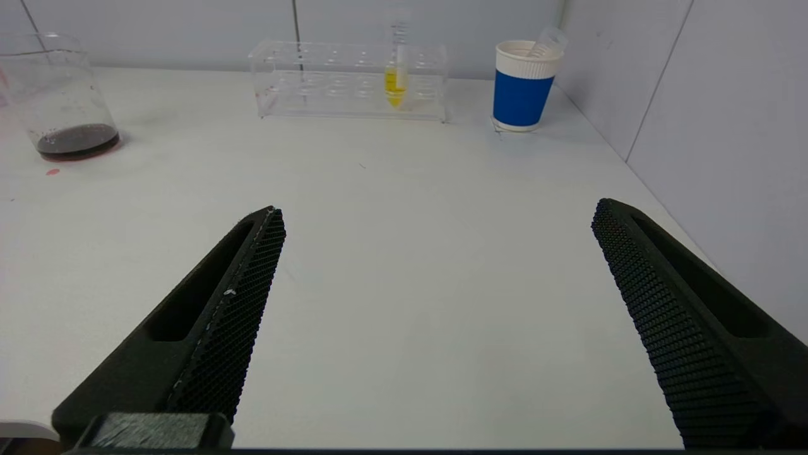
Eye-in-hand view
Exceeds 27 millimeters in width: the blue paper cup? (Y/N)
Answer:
Y.
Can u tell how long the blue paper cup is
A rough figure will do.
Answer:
Around 110 millimeters.
